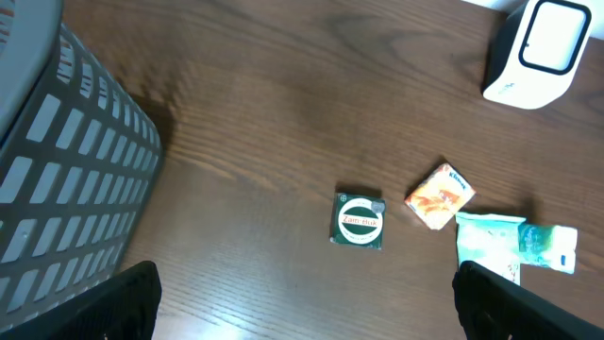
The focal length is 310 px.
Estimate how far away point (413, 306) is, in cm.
39.7
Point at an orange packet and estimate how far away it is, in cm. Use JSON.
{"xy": [444, 194], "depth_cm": 38.9}
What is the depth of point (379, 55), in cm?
44.5
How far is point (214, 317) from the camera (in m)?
0.381
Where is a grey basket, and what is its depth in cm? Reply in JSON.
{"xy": [82, 154], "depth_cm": 21.6}
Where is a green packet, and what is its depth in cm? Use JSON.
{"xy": [542, 245], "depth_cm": 35.7}
